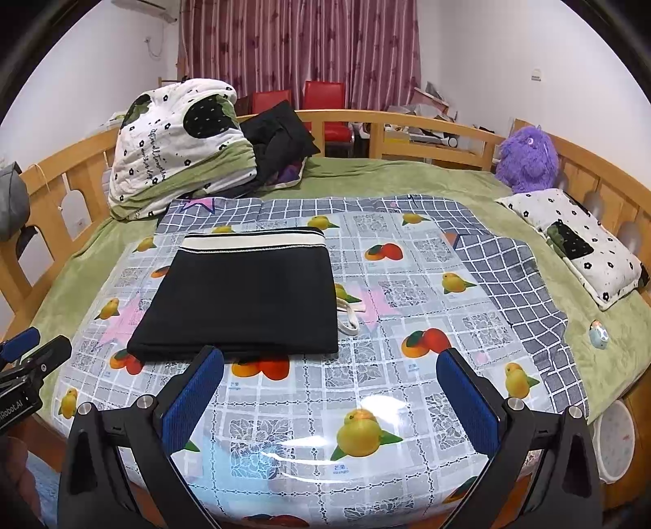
Input: I want to know how far the spot at pixel 437,143 is from the camera. In centimeters, please.
Output: 179.8 cm
Input: Looking at this photo, would you say the spot at pixel 295,287 is nearer to the camera than the spot at pixel 333,448?
Output: no
Input: Can you see a pale drawstring?
Output: yes
